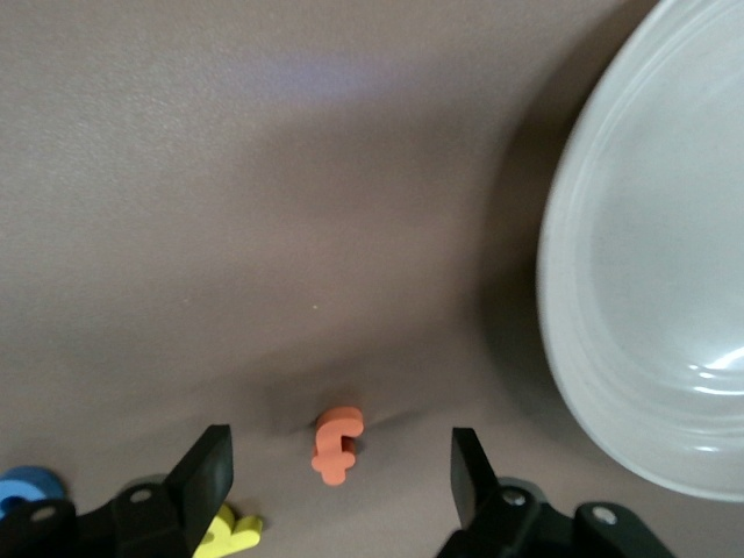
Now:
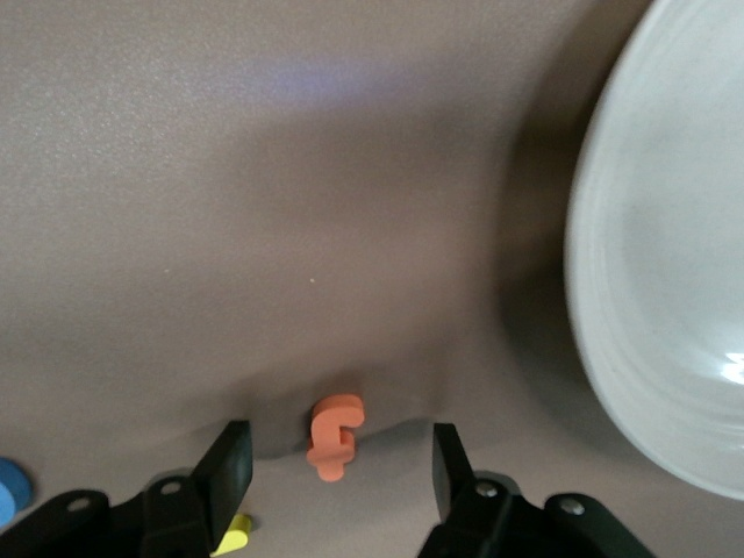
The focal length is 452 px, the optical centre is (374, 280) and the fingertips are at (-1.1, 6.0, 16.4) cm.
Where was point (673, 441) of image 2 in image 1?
[638, 444]
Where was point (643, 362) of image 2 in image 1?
[612, 372]
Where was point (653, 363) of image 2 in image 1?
[622, 373]
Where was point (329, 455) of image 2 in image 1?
[332, 461]
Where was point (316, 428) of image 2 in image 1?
[320, 437]
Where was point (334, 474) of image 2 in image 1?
[337, 479]
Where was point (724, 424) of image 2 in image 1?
[689, 429]
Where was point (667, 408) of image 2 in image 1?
[636, 415]
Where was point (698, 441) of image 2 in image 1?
[662, 444]
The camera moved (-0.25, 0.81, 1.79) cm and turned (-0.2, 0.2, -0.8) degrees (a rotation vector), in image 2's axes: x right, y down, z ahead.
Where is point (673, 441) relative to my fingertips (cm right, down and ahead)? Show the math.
In image 1: (638, 444)
Lens distortion: small
Corrected for the turn = (638, 444) rotated by (0.2, -0.2, 0.8) degrees = (633, 446)
Parallax in x = 633 − 673 = -40 px
Pixels from centre = 633 − 374 = 259 px
Depth = (focal length × move right − pixels from centre × move ahead) / parallax = (452 × (-0.25) − 259 × 1.79) / (-40) = (-113 − 463.61) / (-40) = -576.61 / (-40) = 14.4 cm
Right of the camera ≈ 9.7 cm
Down from the camera ≈ 5.2 cm
From the fingertips = (right, down, depth) − fingertips = (9.7, 5.2, 14.4) − (-1.1, 6.0, 16.4) = (10.8, -0.8, -2.0) cm
Is that point where the fingertips would close? no
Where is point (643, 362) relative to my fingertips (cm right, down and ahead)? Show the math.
In image 1: (612, 372)
Lens distortion: small
Corrected for the turn = (612, 372) rotated by (0.2, -0.2, 0.8) degrees = (609, 373)
Parallax in x = 609 − 643 = -34 px
Pixels from centre = 609 − 374 = 235 px
Depth = (focal length × move right − pixels from centre × move ahead) / parallax = (452 × (-0.25) − 235 × 1.79) / (-34) = (-113 − 420.65) / (-34) = -533.65 / (-34) = 15.7 cm
Right of the camera = (x − centre x) × depth / focal length = (643 − 374) × 15.7 / 452 = 9.3 cm
Down from the camera = (y − centre y) × depth / focal length = (362 − 280) × 15.7 / 452 = 2.8 cm
From the fingertips = (right, down, depth) − fingertips = (9.3, 2.8, 15.7) − (-1.1, 6.0, 16.4) = (10.4, -3.2, -0.7) cm
Is that point where the fingertips would close? no
